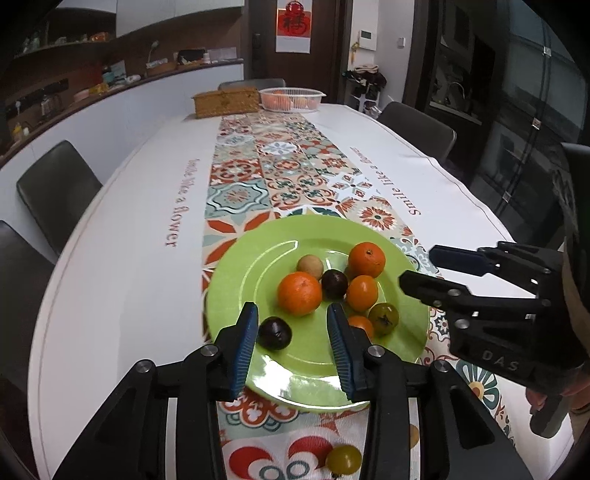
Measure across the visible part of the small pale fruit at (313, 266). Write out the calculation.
True size ~ 2.6 cm
Opposite edges: (299, 260), (323, 270)
Size in pixels = sqrt((323 - 299)**2 + (270 - 260)**2) = 26 px
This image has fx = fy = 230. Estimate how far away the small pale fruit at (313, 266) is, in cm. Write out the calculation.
Depth = focal length * true size / size in pixels = 230 * 2.6 / 26 = 23.0 cm
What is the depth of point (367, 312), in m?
0.20
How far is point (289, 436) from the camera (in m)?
0.14
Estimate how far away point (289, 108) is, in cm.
73.3
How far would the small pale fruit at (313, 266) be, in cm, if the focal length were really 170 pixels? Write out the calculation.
Depth = focal length * true size / size in pixels = 170 * 2.6 / 26 = 17.0 cm
